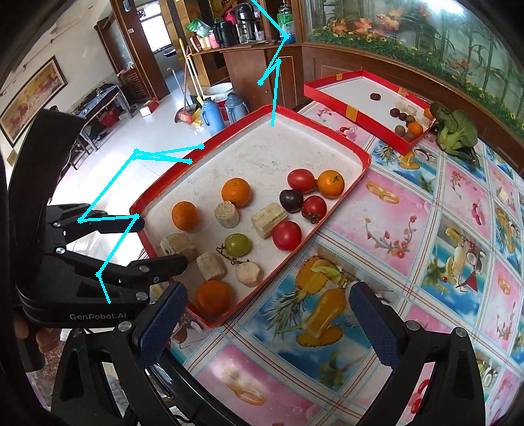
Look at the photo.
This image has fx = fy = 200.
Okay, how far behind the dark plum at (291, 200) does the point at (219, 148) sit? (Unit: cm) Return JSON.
{"estimate_cm": 7.0}
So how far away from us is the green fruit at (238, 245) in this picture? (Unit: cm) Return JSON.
{"estimate_cm": 20.9}
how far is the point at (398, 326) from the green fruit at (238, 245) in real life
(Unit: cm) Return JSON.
{"estimate_cm": 17.0}
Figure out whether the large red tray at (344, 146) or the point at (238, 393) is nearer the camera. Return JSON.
{"estimate": "point at (238, 393)"}
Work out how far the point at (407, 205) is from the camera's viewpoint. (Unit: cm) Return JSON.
{"estimate_cm": 23.1}
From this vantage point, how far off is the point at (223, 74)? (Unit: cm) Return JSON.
{"estimate_cm": 162.2}
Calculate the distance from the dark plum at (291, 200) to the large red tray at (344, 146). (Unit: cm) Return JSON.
{"estimate_cm": 13.3}
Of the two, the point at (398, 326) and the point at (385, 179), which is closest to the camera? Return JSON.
{"estimate": "point at (398, 326)"}
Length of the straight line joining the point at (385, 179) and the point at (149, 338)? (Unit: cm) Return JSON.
{"estimate_cm": 31.8}
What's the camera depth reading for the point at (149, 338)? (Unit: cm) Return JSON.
{"estimate_cm": 6.2}
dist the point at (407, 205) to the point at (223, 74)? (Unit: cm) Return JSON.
{"estimate_cm": 216.9}
